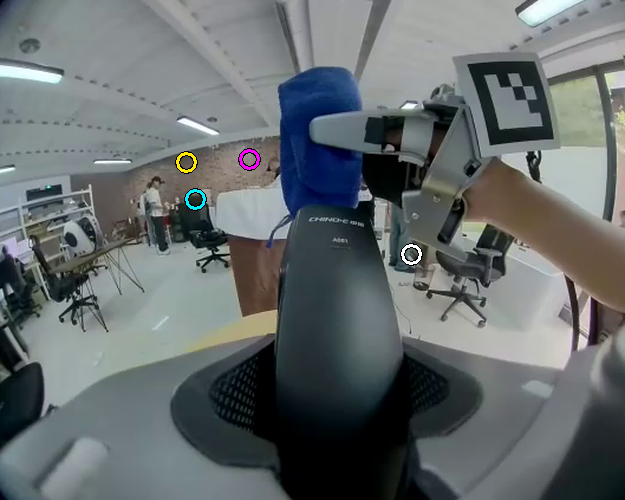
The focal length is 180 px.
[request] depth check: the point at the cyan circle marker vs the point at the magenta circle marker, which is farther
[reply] the point at the magenta circle marker
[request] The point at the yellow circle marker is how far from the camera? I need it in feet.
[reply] 12.1 ft
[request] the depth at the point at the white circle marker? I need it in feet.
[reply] 7.7 ft
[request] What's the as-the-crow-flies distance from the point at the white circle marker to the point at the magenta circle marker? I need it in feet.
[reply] 12.5 ft
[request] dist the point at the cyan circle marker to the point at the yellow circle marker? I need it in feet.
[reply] 7.4 ft
